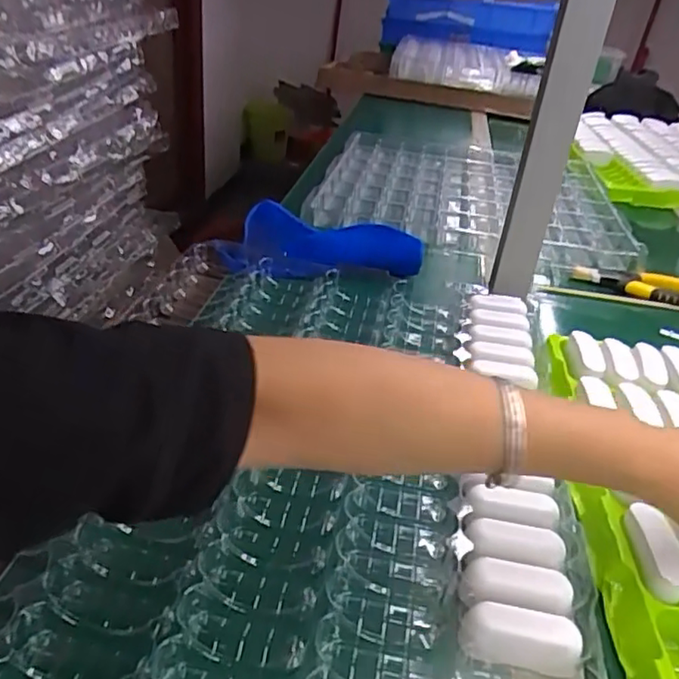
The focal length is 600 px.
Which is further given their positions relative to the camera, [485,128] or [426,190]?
[485,128]

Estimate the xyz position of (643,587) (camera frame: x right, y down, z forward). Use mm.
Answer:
(185, 151, 368)

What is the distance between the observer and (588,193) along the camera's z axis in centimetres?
96.6

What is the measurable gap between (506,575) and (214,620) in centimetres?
17.2

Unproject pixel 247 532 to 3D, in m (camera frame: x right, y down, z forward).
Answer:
(-0.060, 0.127, 0.398)

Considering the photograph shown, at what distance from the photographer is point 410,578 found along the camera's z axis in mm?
383

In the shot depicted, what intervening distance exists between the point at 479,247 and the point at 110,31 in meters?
0.623

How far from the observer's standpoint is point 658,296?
0.733m

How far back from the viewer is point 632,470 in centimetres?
31.8

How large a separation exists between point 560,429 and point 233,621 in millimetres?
212

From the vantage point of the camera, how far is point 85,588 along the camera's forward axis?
353 millimetres

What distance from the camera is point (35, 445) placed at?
0.718 feet

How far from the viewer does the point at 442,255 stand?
2.616 feet

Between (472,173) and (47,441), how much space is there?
949 mm

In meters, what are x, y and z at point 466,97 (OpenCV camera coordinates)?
(0.329, -0.627, 1.564)

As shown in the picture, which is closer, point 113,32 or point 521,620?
point 521,620

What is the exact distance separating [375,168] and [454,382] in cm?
83.9

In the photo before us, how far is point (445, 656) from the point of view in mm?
338

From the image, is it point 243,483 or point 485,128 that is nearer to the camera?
point 243,483

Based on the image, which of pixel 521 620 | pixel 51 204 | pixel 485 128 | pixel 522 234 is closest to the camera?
pixel 521 620

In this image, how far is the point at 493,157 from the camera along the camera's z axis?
1041mm

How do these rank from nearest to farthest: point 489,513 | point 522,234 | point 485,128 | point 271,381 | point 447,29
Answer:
point 271,381, point 489,513, point 522,234, point 485,128, point 447,29

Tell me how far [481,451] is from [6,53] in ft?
2.380
